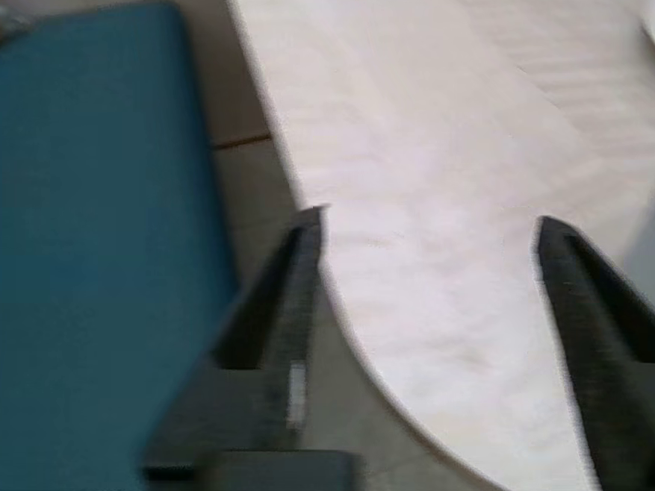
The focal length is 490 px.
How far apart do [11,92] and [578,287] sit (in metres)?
1.03

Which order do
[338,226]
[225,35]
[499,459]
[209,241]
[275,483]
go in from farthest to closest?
[225,35] > [209,241] > [338,226] > [499,459] > [275,483]

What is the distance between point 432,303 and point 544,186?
11.4 cm

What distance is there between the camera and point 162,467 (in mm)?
70

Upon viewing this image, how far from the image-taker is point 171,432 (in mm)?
77

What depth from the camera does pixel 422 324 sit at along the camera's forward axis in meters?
0.24

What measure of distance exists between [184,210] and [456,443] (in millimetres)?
569

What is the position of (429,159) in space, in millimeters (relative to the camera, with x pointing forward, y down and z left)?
(313, -57, -67)

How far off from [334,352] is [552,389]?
2.675 ft

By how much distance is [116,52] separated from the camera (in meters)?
0.95

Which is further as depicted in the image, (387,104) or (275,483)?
(387,104)

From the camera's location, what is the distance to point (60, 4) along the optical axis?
1.03 m

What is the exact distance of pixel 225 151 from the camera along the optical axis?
1.43 metres

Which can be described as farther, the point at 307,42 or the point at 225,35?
the point at 225,35

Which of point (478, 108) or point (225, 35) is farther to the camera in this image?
point (225, 35)

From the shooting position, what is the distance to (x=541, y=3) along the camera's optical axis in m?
0.44

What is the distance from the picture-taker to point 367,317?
0.24 meters

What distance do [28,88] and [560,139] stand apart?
91.6cm

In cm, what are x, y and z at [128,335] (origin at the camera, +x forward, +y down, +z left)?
(58.4, 10.3, 22.6)

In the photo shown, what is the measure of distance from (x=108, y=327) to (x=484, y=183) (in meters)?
0.48

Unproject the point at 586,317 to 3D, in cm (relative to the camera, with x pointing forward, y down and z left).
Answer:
(9.4, 1.5, -5.3)

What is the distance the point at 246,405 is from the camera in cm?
7.9

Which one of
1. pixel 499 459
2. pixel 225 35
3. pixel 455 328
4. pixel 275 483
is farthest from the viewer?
pixel 225 35
